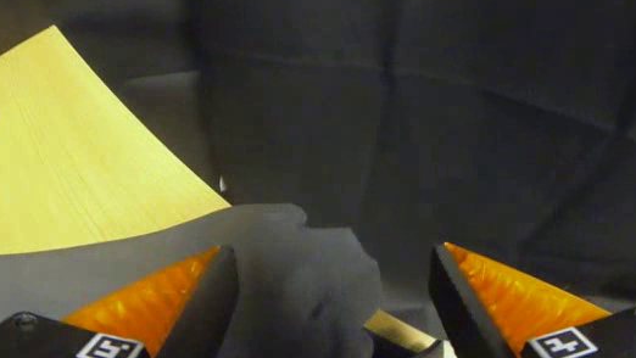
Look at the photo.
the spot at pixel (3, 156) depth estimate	0.274 m
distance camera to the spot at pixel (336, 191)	0.679 m
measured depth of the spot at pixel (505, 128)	0.468 m
